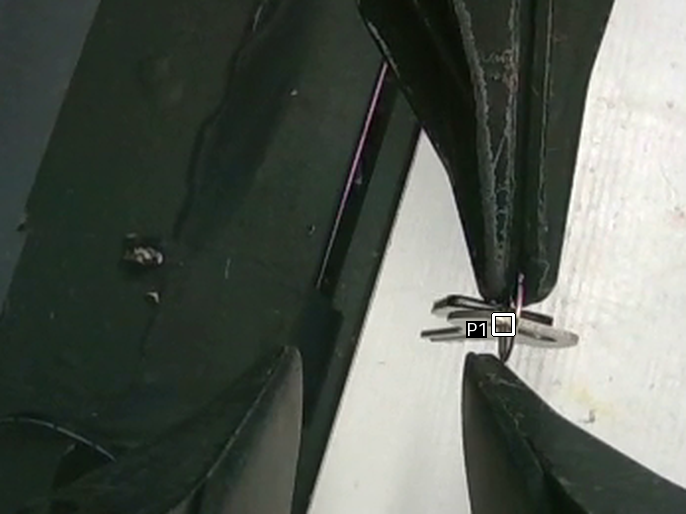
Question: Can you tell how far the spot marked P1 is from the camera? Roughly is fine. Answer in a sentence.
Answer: The spot marked P1 appears at a camera distance of 15 cm.

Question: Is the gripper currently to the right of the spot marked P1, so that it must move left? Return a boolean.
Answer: False

